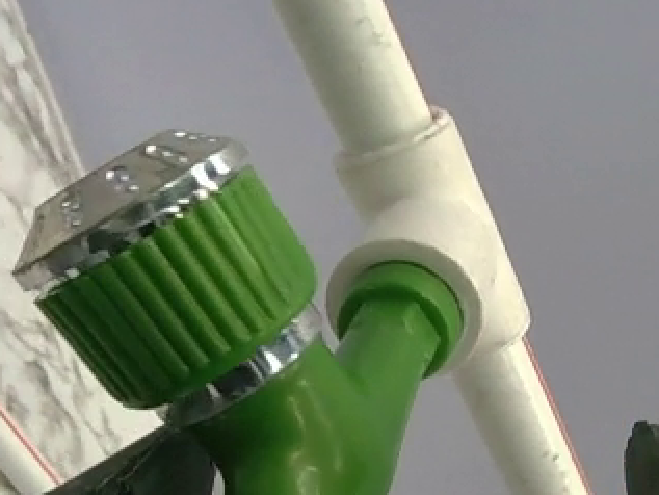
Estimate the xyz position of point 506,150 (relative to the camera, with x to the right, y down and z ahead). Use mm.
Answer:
(135, -73, 620)

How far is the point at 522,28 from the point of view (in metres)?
0.610

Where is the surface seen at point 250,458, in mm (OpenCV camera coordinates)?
(-12, 31, 122)

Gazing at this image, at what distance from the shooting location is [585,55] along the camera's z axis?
592 millimetres

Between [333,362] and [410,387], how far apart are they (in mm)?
30

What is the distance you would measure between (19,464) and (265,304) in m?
0.478

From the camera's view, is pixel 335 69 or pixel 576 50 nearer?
pixel 335 69

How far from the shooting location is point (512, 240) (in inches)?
24.46

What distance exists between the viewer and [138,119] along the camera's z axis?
0.744 meters

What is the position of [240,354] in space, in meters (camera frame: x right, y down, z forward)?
(-0.013, 0.015, 0.119)

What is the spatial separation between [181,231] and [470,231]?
101mm

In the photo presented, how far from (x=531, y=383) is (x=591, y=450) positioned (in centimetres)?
42.9

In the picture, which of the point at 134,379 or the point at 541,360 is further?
the point at 541,360

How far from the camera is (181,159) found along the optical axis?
117mm

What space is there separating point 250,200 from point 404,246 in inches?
2.72

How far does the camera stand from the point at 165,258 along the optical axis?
114 mm

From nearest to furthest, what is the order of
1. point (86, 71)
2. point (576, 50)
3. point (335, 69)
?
point (335, 69), point (576, 50), point (86, 71)

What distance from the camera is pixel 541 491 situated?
230 mm

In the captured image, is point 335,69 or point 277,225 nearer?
point 277,225

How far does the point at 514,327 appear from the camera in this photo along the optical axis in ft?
0.709

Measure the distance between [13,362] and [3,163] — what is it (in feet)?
0.532

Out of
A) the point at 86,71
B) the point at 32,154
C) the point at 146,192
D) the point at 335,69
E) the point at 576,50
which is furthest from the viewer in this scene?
the point at 86,71

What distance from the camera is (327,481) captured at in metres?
0.124
